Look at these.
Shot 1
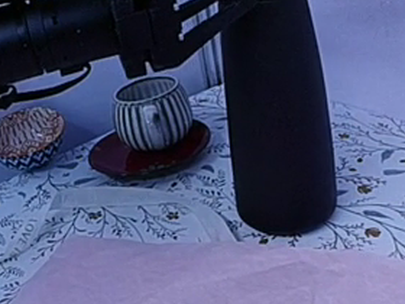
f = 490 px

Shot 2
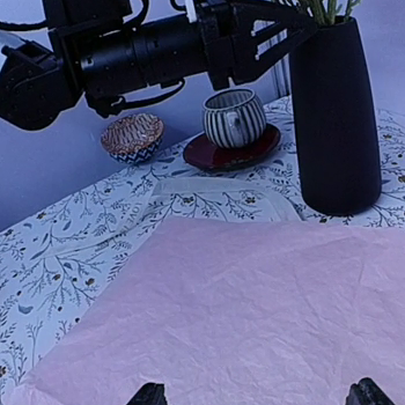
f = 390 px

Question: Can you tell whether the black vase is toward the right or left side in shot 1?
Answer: right

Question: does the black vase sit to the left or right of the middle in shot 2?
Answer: right

